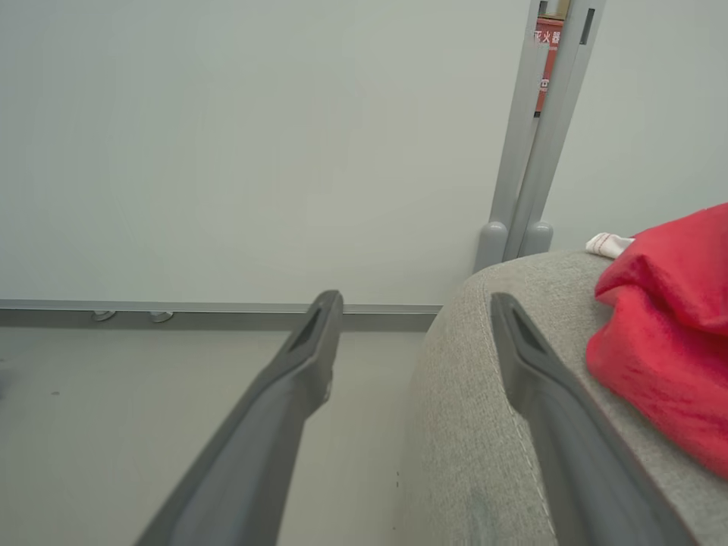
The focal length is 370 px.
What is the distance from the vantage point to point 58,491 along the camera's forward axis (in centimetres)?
46.1

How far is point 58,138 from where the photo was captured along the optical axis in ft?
1.65

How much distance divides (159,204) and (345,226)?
10.12 inches

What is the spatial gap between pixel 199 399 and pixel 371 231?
14.39 inches

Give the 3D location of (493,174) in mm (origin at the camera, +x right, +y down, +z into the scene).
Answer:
(176, -135, 493)

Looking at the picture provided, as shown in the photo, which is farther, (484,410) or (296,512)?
(296,512)

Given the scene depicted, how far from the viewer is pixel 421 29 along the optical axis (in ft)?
1.37

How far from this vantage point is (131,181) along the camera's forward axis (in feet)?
1.74

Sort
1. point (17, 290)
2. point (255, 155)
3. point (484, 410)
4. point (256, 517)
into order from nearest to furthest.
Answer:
point (256, 517), point (484, 410), point (255, 155), point (17, 290)

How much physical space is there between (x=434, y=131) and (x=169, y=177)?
0.35m

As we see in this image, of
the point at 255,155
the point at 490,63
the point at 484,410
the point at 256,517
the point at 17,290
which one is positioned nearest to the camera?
the point at 256,517

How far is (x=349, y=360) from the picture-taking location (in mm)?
635

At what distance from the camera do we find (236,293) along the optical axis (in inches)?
24.44

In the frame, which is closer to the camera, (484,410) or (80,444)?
(484,410)

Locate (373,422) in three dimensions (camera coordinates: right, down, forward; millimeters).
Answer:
(14, 221, 529)

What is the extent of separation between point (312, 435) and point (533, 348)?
498 mm

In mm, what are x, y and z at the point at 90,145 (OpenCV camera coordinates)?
(-346, -161, 508)

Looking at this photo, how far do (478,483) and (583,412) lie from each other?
12.2cm

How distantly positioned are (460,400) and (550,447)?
145 mm

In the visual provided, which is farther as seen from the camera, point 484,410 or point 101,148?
point 101,148

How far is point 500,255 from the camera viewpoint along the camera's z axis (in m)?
0.54

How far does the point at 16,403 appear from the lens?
1.885ft

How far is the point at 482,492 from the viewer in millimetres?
155
